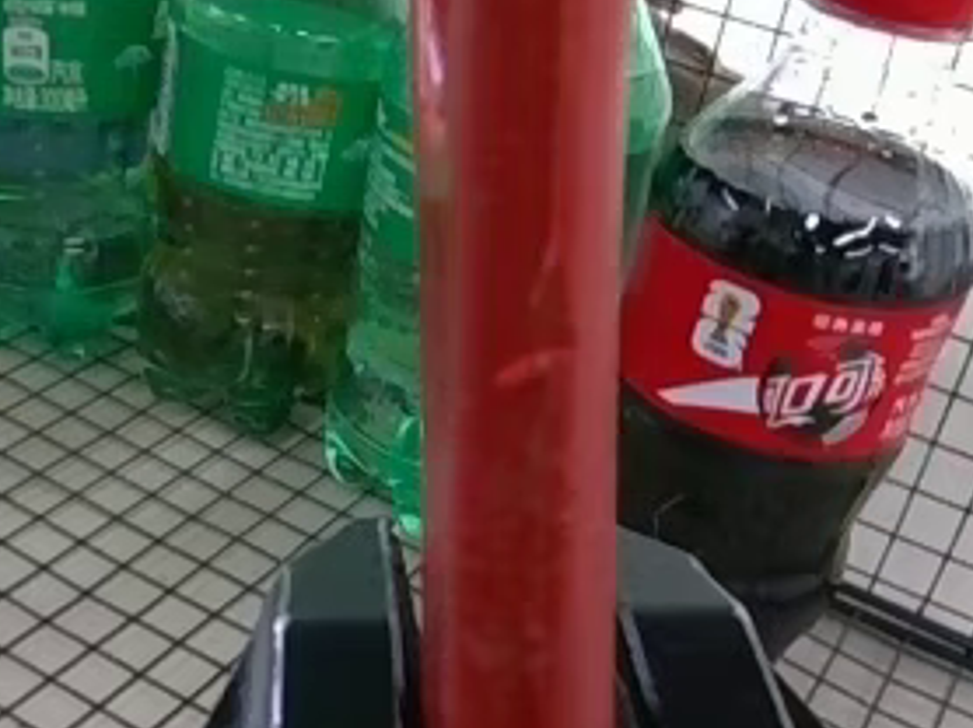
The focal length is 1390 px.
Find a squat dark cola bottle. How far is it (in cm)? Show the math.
Position in the image: (806, 260)
Endpoints: (652, 190), (953, 322)
Size in pixels = √((953 - 652)² + (322 - 190)²) = 329 px
Physical size ≈ 5.9 cm
Distance from the camera = focal length · physical size / size in pixels = 1390 · 5.9 / 329 = 24.9 cm
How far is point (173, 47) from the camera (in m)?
0.320
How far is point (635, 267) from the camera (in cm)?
26.6
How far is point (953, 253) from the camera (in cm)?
24.4
